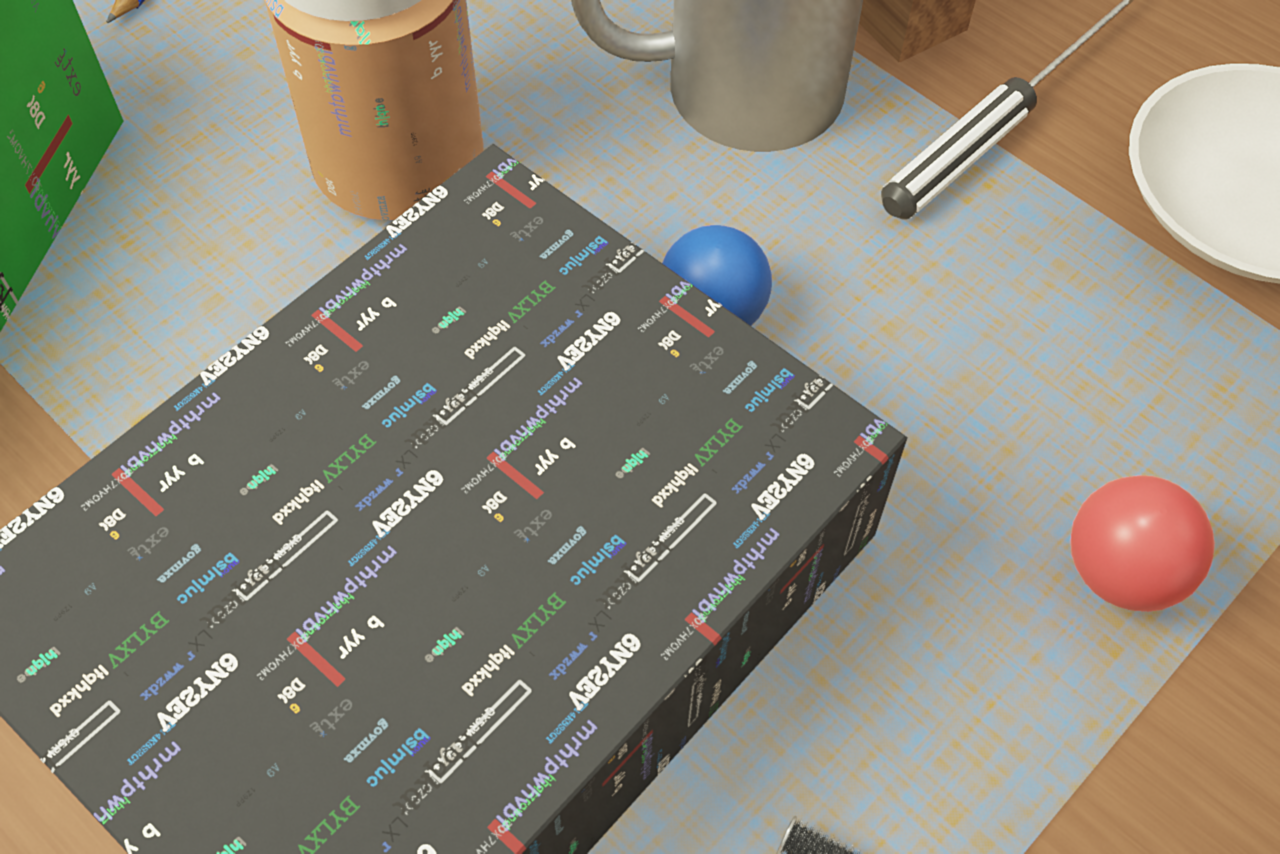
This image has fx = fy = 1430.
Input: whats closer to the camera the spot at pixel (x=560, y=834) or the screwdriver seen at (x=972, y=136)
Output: the spot at pixel (x=560, y=834)
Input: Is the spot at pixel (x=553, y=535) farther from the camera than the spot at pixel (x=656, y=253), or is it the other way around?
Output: the spot at pixel (x=656, y=253)
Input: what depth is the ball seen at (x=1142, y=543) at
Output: 401 mm
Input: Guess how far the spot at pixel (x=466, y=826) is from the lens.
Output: 333 mm
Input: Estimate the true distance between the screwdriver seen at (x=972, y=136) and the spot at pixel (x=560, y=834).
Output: 292 mm
